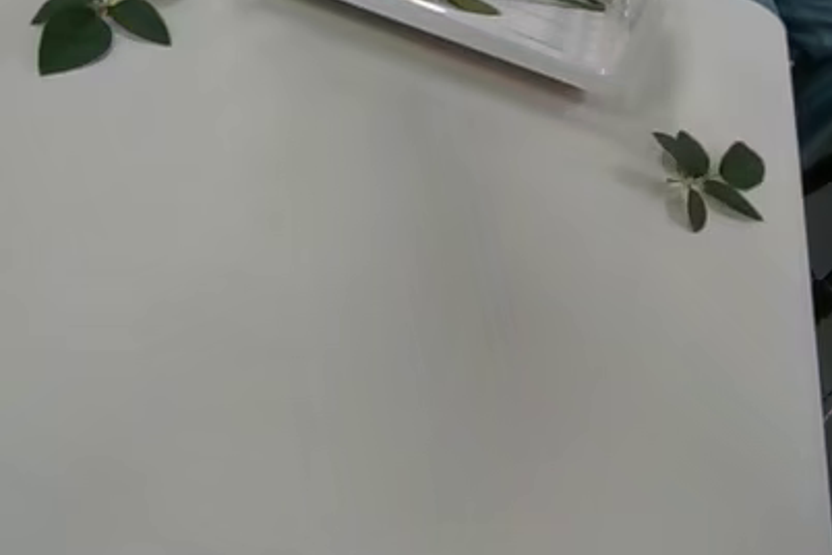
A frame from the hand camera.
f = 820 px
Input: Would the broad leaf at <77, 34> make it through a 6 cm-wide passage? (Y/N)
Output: Y
